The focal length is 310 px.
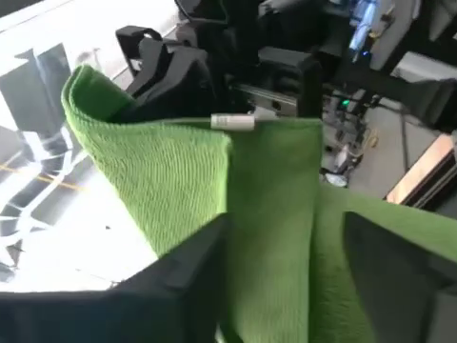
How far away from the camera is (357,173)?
4619 millimetres

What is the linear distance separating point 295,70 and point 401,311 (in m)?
0.130

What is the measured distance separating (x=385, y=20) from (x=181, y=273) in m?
1.079

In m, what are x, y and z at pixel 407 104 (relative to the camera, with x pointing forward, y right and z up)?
(0.506, 0.313, 0.117)

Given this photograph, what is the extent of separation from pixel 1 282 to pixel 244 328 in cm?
348.3

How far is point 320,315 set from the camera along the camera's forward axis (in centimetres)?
11.5

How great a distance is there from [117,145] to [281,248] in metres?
0.085

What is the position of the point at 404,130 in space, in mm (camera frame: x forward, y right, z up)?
(3359, 2030, 479)

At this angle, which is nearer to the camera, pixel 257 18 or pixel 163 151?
pixel 163 151

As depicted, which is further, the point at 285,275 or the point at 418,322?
the point at 285,275

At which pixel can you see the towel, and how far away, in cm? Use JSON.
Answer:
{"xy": [272, 199], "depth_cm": 12.3}

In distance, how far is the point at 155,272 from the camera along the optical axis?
2.59 inches

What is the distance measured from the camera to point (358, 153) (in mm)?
4966

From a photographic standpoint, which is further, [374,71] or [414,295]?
[374,71]

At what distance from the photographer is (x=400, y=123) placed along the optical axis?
3.527 m

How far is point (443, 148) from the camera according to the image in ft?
2.080

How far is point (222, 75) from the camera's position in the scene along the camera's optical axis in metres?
0.190

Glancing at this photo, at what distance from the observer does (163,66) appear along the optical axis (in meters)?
0.226
